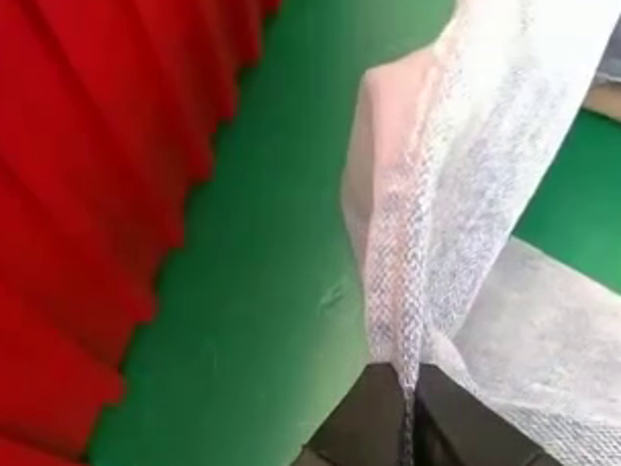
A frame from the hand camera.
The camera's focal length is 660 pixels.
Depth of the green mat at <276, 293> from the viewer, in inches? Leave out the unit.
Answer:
9.9
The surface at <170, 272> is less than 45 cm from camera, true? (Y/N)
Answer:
Y
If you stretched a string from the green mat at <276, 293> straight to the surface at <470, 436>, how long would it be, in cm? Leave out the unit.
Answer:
18.0
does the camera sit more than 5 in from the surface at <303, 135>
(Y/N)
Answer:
Y
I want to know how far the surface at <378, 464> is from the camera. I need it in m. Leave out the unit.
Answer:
0.069
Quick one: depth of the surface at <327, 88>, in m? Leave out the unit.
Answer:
0.297
